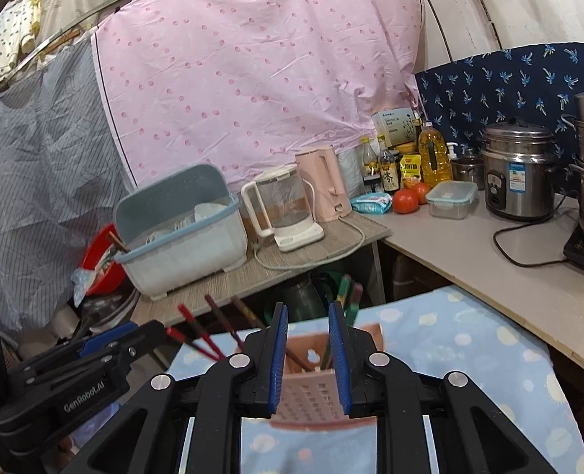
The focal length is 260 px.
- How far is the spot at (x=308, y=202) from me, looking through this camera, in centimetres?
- The camera is 85.8 centimetres from the spot at (x=308, y=202).
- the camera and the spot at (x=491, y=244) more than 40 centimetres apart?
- Yes
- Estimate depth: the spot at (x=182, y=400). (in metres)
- The depth is 0.062 metres.
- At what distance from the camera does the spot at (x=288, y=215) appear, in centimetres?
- Estimated at 82.8 centimetres.
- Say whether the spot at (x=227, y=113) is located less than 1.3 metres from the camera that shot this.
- Yes
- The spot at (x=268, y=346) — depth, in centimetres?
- 8.7 centimetres, roughly.
